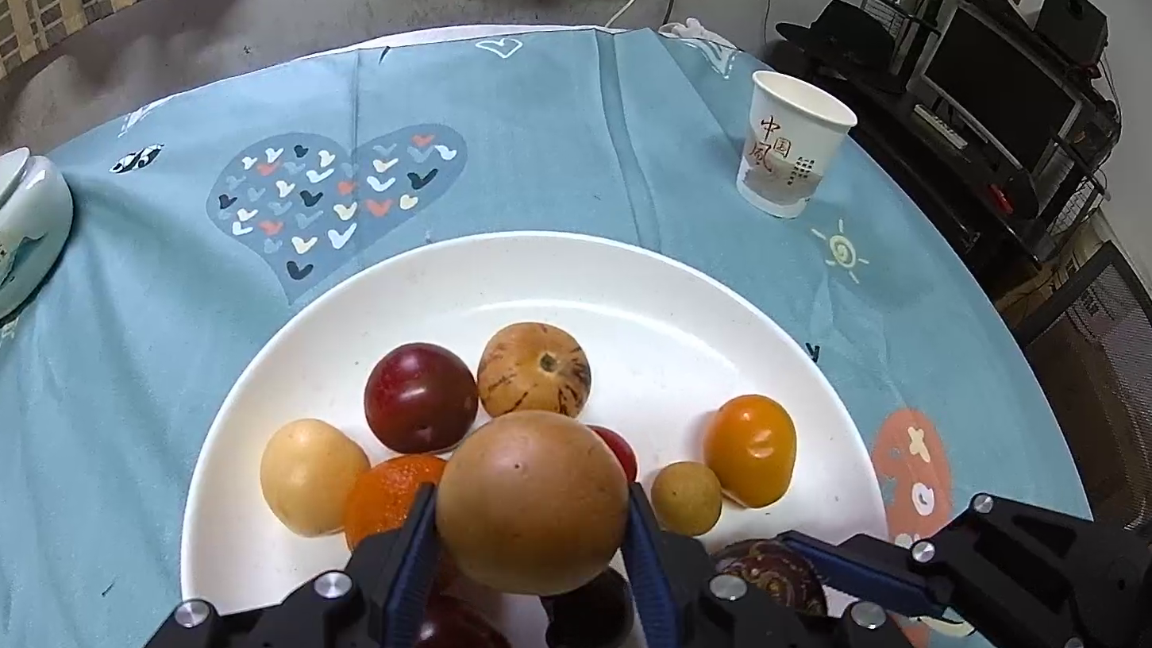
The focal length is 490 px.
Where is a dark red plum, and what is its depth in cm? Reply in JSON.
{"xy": [418, 395], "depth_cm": 15.6}
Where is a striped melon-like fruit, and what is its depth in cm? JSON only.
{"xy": [534, 369], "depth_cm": 16.6}
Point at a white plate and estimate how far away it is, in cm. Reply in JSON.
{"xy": [687, 295], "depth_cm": 20.4}
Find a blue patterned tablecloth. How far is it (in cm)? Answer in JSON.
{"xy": [528, 126], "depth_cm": 30.4}
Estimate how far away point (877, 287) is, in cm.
25.3
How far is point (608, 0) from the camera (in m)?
0.777
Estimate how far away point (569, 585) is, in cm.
10.0
